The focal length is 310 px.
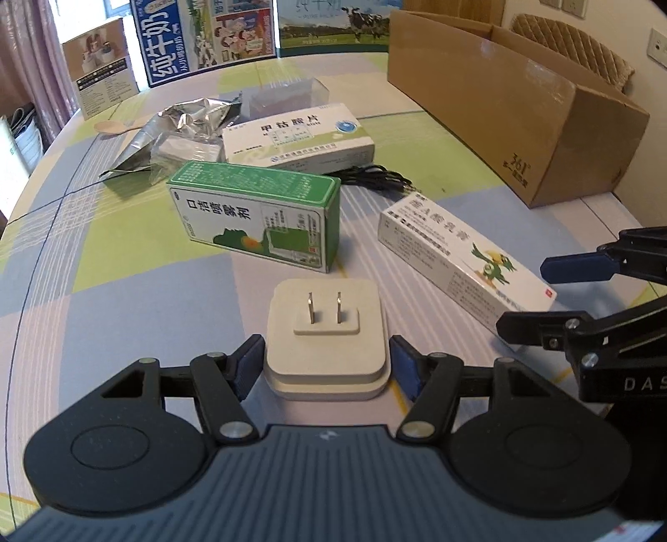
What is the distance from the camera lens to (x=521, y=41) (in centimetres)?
31.6

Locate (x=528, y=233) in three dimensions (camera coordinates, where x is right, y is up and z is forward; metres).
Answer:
(0.172, 0.028, 0.227)

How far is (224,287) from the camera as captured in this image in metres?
0.201

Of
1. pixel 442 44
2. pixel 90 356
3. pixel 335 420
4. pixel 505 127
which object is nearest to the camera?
pixel 335 420

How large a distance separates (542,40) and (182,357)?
3.303 ft

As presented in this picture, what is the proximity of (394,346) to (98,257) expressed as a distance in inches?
9.94

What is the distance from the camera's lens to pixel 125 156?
24.6 centimetres

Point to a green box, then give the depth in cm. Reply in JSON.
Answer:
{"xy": [258, 217], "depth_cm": 17.8}

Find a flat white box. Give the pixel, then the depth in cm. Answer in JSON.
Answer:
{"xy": [298, 137], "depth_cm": 23.4}

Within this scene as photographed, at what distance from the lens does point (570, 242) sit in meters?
0.224

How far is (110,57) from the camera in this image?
36.2cm

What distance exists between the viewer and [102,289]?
200 millimetres

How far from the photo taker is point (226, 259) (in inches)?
8.46

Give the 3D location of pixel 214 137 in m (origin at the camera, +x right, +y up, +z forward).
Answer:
(-0.114, 0.129, 0.279)

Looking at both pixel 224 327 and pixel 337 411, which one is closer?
pixel 337 411

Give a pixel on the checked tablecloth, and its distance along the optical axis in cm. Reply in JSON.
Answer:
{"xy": [125, 333], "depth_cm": 17.8}

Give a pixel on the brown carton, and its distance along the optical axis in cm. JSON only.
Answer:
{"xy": [521, 112], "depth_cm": 20.2}

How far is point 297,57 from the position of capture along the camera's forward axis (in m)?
0.511

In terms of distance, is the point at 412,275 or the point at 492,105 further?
the point at 492,105

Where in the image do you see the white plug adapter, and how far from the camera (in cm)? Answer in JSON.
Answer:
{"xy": [327, 346], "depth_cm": 13.5}

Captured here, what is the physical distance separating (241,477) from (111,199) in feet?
1.075

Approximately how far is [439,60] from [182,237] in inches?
12.53
